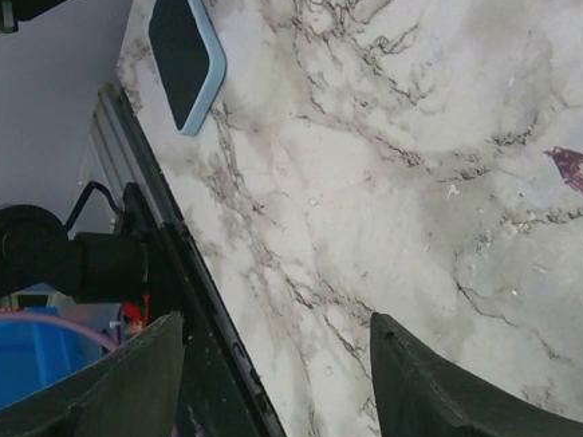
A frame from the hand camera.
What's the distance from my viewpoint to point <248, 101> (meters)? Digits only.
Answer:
0.358
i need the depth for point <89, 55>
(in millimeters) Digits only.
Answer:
640
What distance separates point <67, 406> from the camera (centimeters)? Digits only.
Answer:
8.1
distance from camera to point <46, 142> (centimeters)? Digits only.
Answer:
68.2
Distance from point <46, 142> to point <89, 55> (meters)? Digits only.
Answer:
0.129
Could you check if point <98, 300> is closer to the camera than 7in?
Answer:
no
